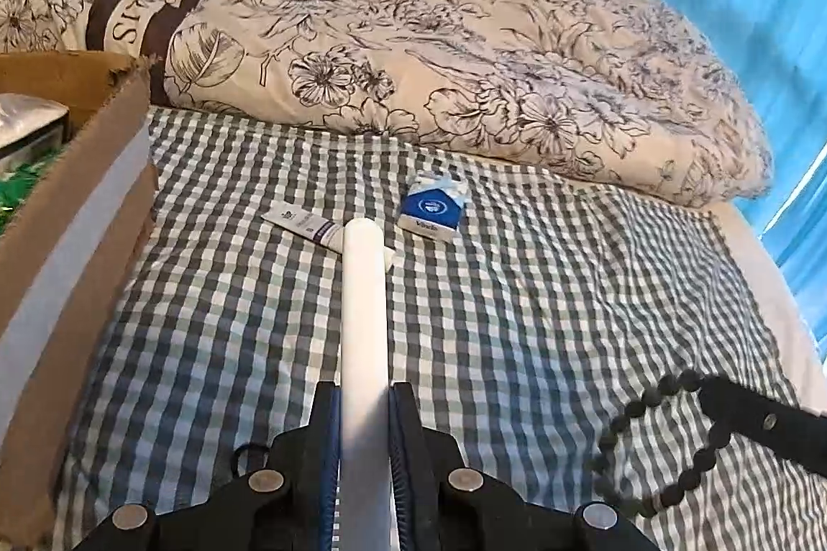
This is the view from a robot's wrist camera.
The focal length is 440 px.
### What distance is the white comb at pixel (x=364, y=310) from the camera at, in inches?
Somewhere near 4.8 in.

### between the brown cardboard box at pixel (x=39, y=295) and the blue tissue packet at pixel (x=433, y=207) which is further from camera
The blue tissue packet is deeper.

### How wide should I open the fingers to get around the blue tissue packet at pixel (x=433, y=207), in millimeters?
I'd say 56 mm.

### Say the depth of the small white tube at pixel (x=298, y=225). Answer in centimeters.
Depth: 36.3 cm.

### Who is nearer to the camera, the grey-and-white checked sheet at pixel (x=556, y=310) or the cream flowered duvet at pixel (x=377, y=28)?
The grey-and-white checked sheet is closest.

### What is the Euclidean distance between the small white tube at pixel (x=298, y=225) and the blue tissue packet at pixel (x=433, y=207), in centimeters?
~12.2 cm

